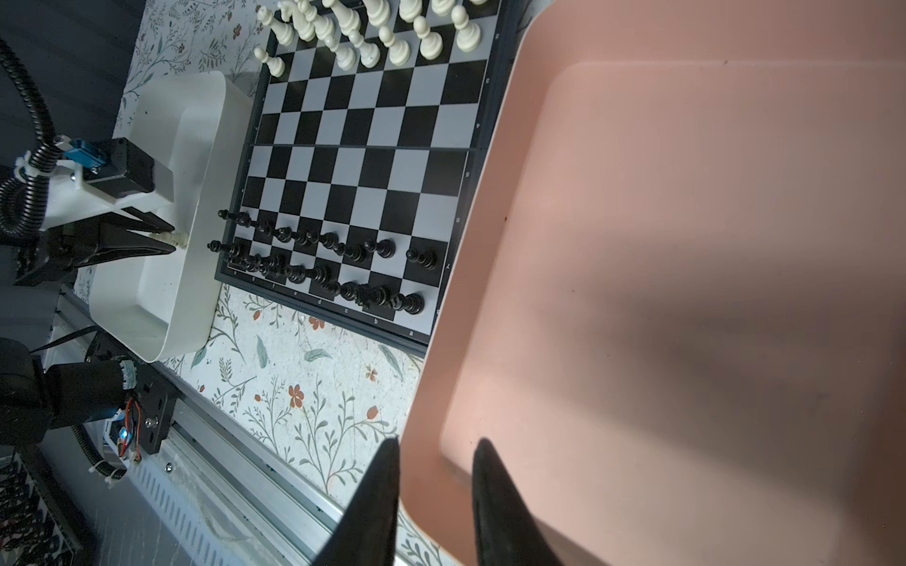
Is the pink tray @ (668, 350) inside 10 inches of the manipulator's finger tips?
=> Yes.
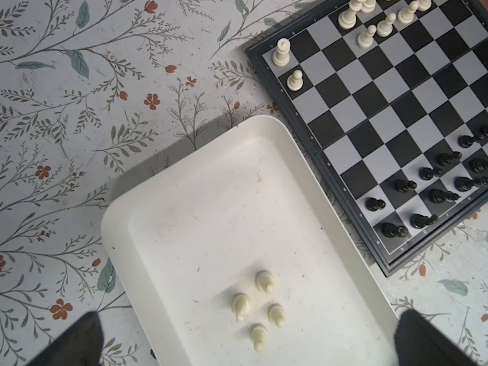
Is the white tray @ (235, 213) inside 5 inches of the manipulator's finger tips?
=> No.
